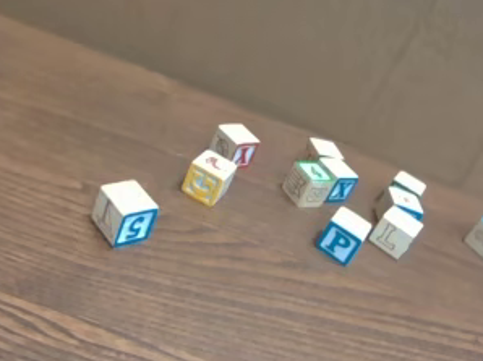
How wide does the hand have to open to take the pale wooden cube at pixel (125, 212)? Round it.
About 0.04 meters.
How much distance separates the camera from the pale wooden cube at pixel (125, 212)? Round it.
About 0.34 meters.
